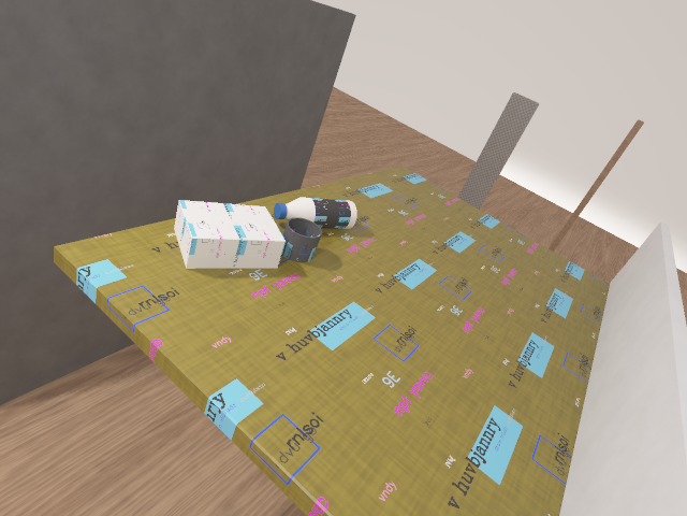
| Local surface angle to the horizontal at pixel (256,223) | 0 degrees |
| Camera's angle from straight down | 60 degrees |
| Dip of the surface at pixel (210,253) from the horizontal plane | 90 degrees |
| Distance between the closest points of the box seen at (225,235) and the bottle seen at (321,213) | 4.3 cm |
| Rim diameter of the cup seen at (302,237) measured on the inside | 5.7 cm |
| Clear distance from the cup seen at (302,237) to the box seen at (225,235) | 2.1 cm |
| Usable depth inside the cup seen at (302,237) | 4.7 cm |
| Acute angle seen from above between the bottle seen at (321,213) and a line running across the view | 29 degrees |
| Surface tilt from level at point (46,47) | 90 degrees |
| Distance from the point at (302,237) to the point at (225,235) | 13.0 cm |
